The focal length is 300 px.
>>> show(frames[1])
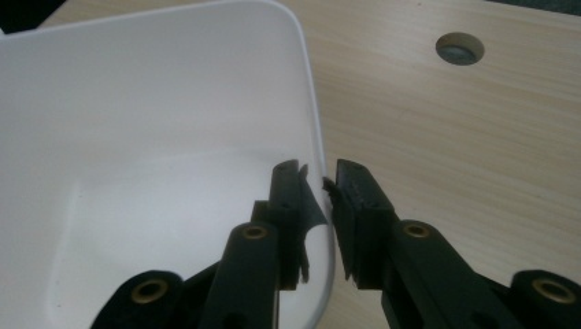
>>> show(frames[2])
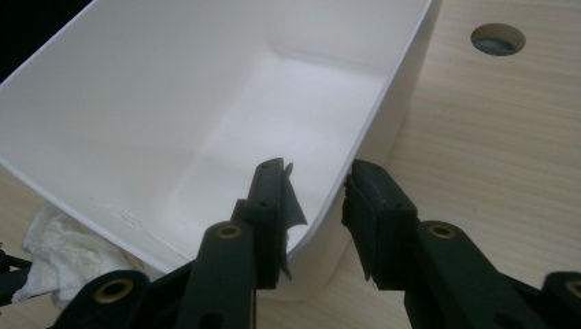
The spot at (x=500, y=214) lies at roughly 223 mm from the camera.
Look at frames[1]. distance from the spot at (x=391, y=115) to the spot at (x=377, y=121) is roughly 15 mm
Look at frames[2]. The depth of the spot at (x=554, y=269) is 201 mm.
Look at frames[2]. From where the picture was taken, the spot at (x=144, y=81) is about 238 mm away.
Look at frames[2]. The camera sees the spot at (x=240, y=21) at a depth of 298 mm.
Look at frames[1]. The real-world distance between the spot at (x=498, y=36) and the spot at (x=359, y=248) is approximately 358 mm.
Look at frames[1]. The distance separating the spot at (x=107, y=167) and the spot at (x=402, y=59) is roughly 324 mm.
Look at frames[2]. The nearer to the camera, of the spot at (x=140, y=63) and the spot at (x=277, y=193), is the spot at (x=277, y=193).
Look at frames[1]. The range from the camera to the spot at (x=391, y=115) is 296 mm.
